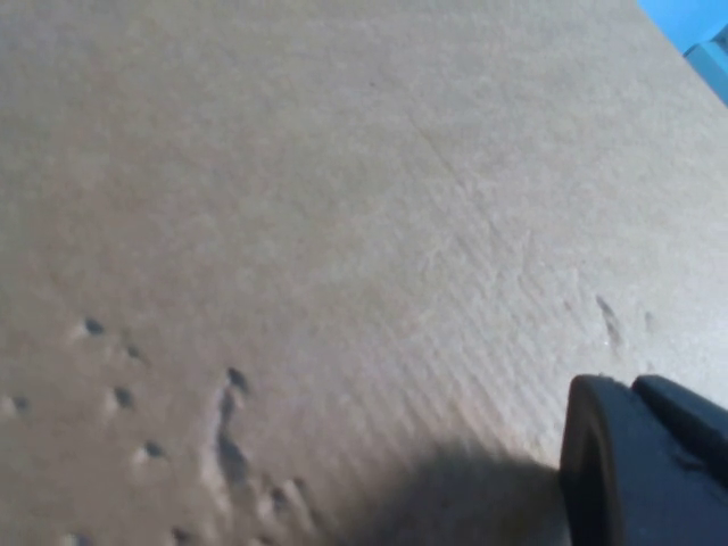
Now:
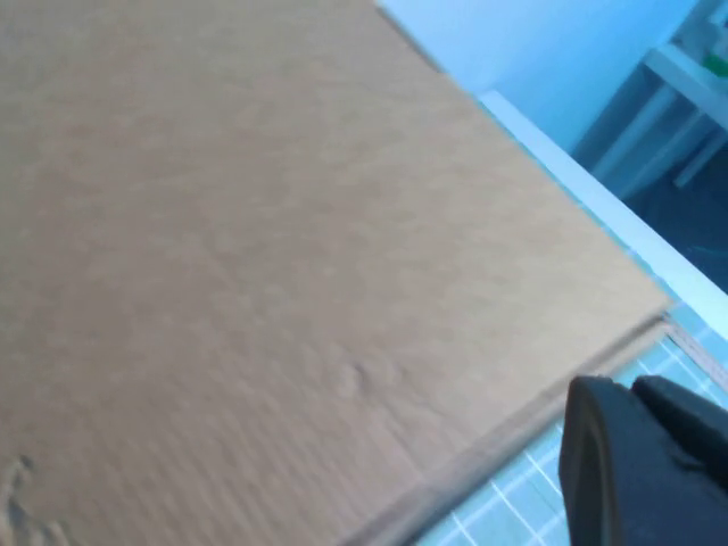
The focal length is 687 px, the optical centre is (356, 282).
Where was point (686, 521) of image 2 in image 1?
on the gripper
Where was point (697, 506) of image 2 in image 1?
on the gripper
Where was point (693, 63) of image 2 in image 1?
out of view
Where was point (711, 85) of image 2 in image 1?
out of view
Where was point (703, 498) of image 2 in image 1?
on the gripper
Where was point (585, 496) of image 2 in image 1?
on the gripper
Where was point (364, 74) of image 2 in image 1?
out of view
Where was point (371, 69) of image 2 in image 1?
out of view
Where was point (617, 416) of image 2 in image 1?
on the gripper
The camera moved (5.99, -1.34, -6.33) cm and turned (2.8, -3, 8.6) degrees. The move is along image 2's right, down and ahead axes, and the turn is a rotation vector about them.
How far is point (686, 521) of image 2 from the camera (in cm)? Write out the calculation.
Match in image 1: it moves with the camera, so can't triangulate
Depth by eye ≈ 7.3 cm
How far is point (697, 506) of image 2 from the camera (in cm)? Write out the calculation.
Match in image 1: it moves with the camera, so can't triangulate
Depth by eye ≈ 7.6 cm
